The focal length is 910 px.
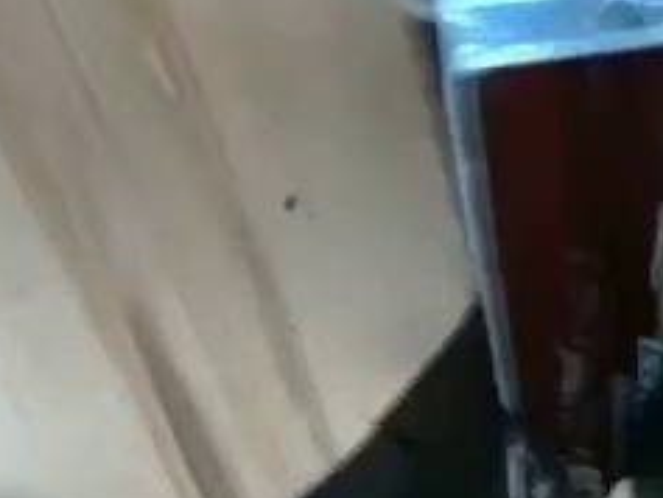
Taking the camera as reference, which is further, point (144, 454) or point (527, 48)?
point (144, 454)

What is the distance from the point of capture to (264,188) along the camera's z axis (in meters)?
0.100

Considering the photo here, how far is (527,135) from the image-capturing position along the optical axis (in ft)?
0.239

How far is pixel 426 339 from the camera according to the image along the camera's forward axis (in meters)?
0.109

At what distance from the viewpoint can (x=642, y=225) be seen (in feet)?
0.262

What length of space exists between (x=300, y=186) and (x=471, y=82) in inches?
1.29

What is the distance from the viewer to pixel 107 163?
0.103 meters

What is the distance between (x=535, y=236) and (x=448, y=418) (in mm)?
17

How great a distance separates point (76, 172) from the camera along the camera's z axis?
105 millimetres

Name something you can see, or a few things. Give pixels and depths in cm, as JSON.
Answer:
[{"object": "dark brown candy", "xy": [566, 269], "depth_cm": 8.0}]

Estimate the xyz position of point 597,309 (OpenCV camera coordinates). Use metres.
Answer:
(0.025, 0.006, 0.083)

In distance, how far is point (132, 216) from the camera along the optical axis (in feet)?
0.349

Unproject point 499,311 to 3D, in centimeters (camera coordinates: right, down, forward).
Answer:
(1.6, 0.6, 8.3)

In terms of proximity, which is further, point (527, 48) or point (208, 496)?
point (208, 496)

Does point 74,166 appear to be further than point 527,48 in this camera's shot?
Yes

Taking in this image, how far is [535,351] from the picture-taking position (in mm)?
85
